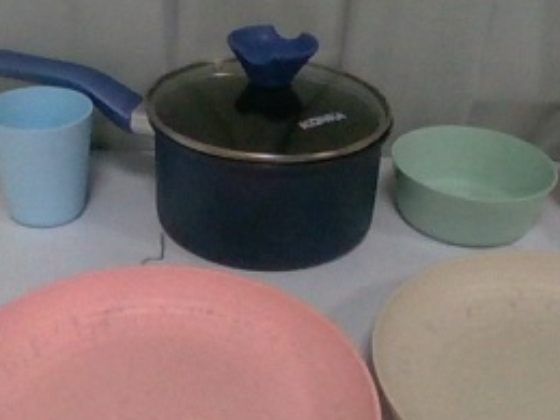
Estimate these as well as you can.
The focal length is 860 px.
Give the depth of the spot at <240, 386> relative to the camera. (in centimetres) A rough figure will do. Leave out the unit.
48
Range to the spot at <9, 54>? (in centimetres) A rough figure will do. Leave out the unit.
63
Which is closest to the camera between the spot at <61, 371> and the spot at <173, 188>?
spot at <61, 371>
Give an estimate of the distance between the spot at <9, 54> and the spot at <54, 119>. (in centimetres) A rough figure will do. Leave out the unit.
6
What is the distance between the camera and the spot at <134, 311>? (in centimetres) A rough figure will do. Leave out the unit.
52
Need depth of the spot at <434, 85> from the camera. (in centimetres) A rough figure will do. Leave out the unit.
69
